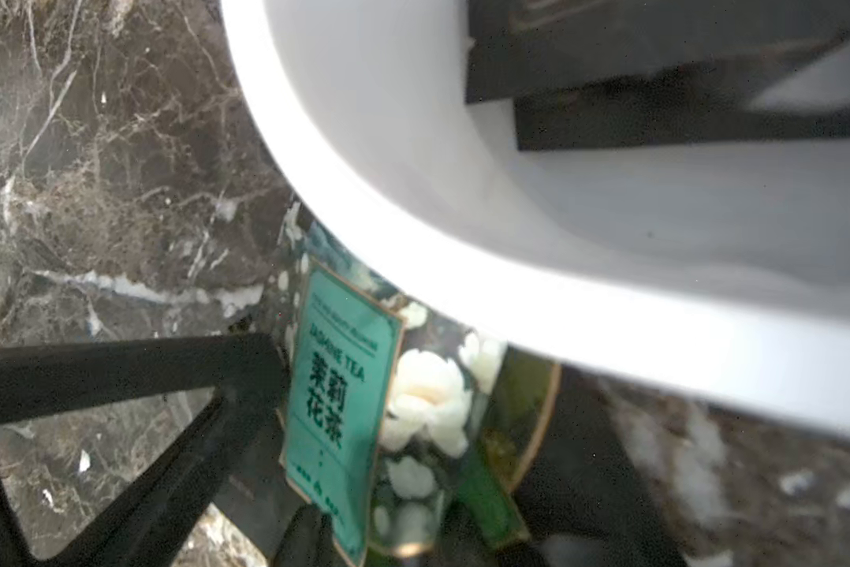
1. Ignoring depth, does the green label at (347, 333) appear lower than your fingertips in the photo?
No.
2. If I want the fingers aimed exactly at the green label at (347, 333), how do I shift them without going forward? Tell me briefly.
Correction is 6 millimetres to the left and 21 millimetres up.
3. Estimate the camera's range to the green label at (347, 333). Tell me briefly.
I'd say 106 millimetres.
